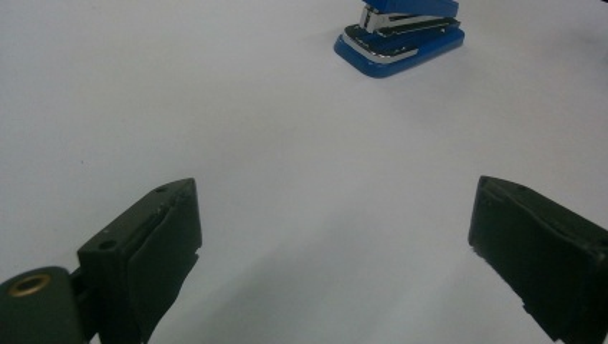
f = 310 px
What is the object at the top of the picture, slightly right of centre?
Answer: A blue stapler.
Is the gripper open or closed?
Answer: It is open.
Calculate the distance from the stapler near [397, 35] to the surface at [233, 283]. Report lengths in cm.
Answer: 24 cm
Kindly provide the distance between the surface at [410, 89] and the surface at [392, 16]. Report lengths in cm.
Answer: 6 cm
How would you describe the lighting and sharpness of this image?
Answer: The image is somewhat dim and slightly soft, with faint shadows on the pale surface.
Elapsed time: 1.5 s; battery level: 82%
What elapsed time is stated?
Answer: 1.5 s
